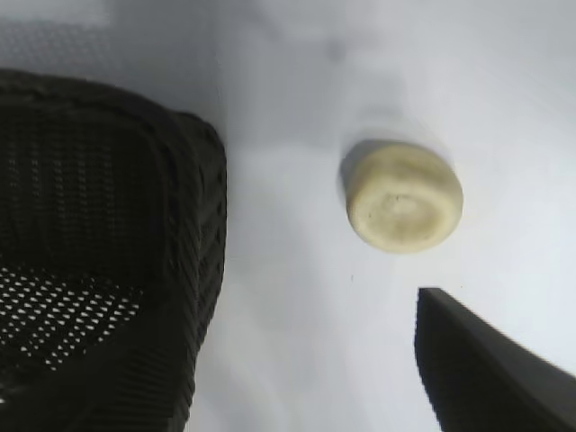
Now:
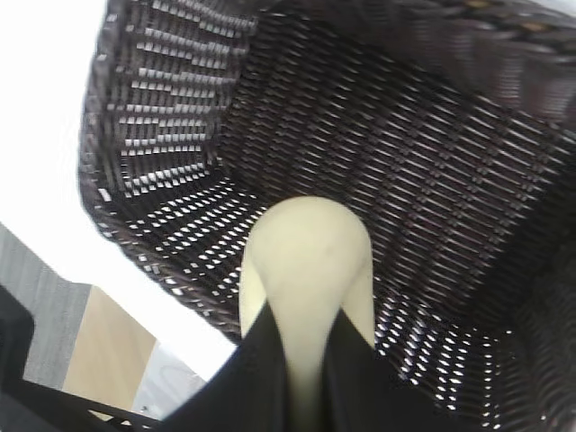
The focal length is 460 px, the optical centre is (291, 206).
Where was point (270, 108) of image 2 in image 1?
out of view
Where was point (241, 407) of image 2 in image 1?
on the gripper
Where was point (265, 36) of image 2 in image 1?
out of view
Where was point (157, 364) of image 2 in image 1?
out of view
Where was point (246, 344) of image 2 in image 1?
on the gripper
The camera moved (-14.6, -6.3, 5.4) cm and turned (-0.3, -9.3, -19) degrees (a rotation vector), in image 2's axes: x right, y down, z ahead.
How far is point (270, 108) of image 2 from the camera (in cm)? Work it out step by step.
Match in image 1: out of view, so can't triangulate
Estimated depth ≈ 28.1 cm
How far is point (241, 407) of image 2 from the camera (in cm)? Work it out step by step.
Match in image 1: it moves with the camera, so can't triangulate
Estimated depth ≈ 6.9 cm
